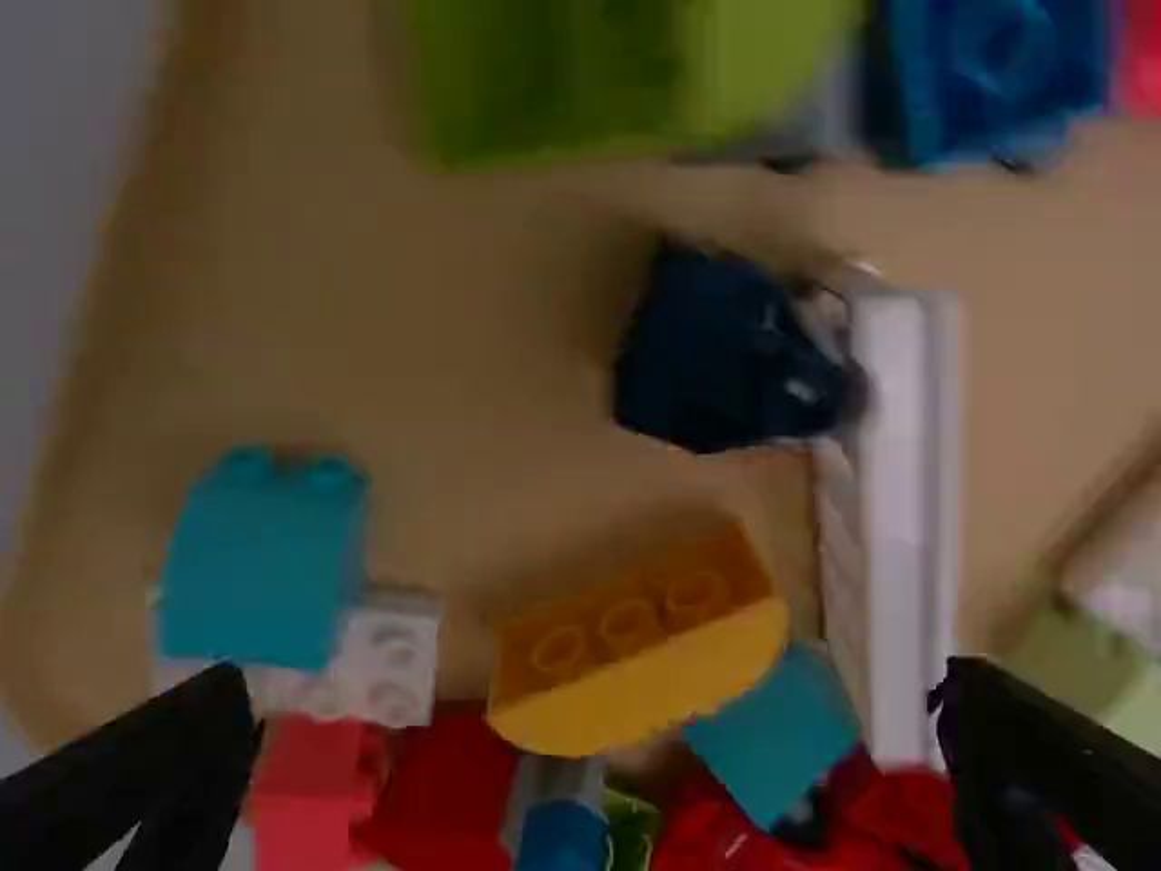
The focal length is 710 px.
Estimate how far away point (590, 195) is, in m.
0.139
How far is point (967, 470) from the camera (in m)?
0.167
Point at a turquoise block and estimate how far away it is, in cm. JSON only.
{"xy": [771, 743], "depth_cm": 16.1}
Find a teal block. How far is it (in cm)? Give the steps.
Location: (263, 567)
Edge pixels: (254, 663), (273, 454)
Size in pixels = sqrt((273 - 254)**2 + (663 - 454)**2) = 210 px
Physical size ~ 4.3 cm
Depth = focal length * physical size / size in pixels = 710 * 4.3 / 210 = 14.5 cm
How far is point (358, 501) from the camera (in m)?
0.150
